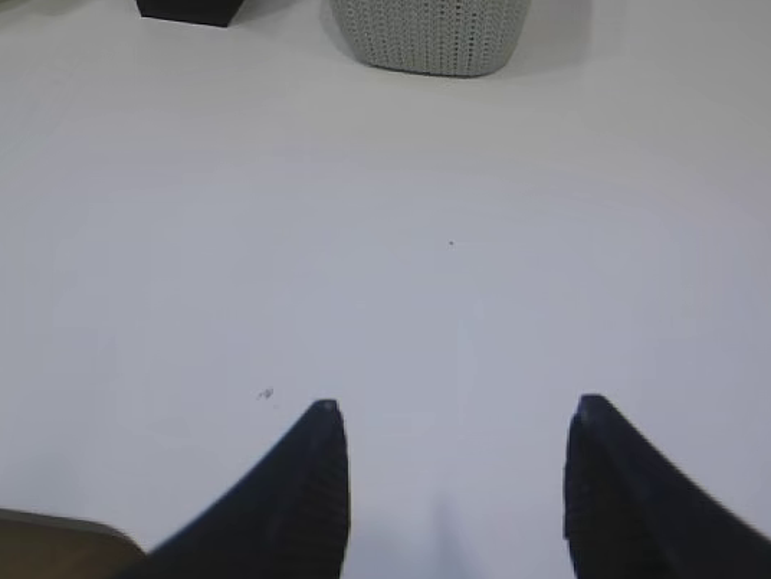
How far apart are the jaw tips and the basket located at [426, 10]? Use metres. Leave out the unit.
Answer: 0.406
